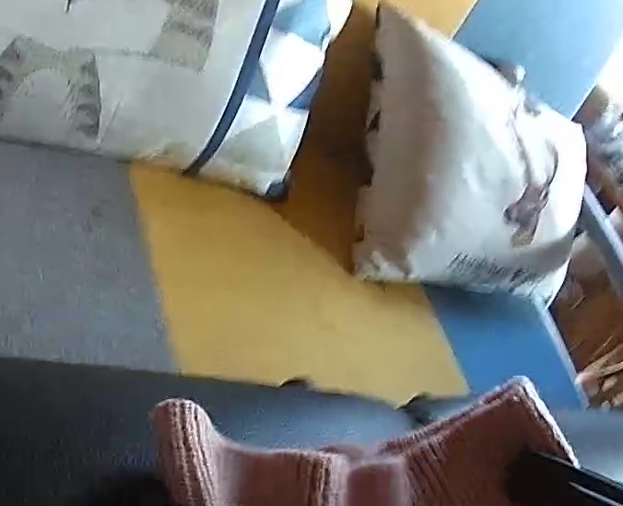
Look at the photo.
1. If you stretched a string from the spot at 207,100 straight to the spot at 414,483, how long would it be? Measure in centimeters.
40.5
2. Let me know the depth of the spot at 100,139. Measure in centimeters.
46.8
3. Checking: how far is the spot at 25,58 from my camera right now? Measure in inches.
15.2
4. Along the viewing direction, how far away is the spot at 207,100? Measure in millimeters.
489
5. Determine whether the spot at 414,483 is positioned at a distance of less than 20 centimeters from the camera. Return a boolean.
true
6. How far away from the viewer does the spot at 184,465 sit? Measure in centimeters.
12.2
